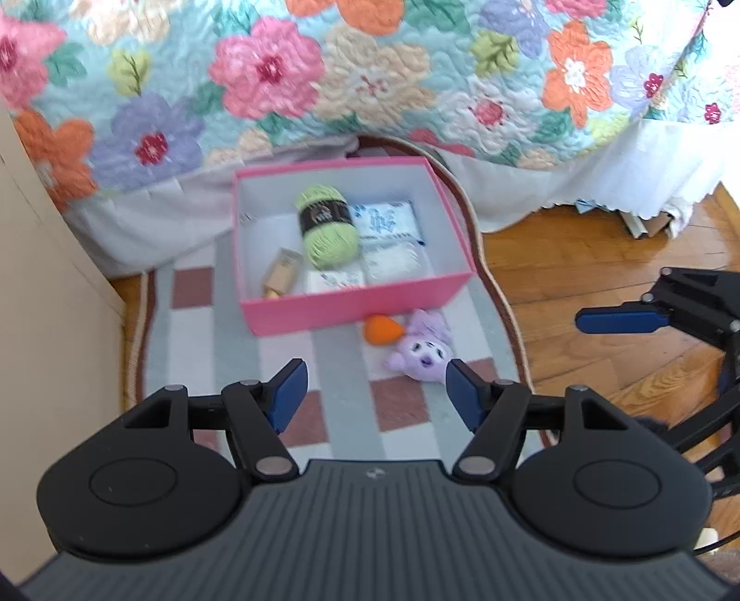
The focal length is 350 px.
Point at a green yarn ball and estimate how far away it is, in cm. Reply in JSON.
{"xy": [329, 229], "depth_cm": 46.4}
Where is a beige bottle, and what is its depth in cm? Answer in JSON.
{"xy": [281, 273], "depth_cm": 46.1}
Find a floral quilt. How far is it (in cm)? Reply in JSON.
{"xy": [370, 70], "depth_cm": 36.0}
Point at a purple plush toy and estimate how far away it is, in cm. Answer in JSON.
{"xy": [423, 354], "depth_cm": 43.3}
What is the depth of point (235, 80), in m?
0.38
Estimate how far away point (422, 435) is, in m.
0.41
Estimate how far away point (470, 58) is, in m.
0.34
